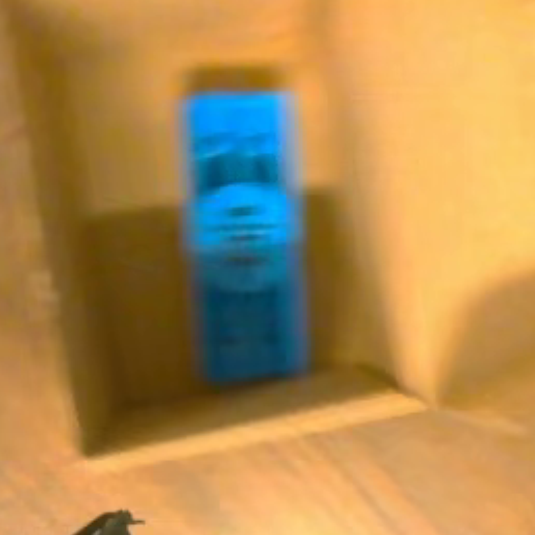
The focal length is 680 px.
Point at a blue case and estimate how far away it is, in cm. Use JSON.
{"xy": [243, 241], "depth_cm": 35.1}
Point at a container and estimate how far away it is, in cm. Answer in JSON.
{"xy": [496, 177], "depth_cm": 33.6}
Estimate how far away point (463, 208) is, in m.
0.320
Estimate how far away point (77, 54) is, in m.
0.346
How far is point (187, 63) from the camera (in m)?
0.362
